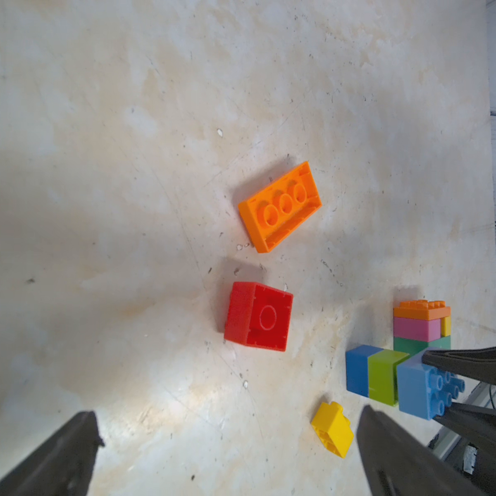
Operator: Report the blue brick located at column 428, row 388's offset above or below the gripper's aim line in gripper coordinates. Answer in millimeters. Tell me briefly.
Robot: Move 70 millimeters down.
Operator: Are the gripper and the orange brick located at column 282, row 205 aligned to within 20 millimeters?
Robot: No.
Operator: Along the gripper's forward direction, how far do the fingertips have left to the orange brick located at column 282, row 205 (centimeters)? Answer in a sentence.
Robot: For the fingertips to be even with the orange brick located at column 282, row 205, the arm must advance 11.5 centimeters.
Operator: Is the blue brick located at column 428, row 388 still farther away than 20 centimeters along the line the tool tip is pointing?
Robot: No.
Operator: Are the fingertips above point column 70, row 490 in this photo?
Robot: Yes.
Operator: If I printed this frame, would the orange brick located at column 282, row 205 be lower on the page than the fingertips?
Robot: No.
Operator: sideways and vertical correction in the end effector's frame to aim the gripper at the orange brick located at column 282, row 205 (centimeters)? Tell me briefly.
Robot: Move 4.0 centimeters right and 3.7 centimeters up.
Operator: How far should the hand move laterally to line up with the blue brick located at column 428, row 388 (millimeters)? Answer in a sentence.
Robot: The off-center distance of the blue brick located at column 428, row 388 from the gripper centerline is 142 millimeters right.
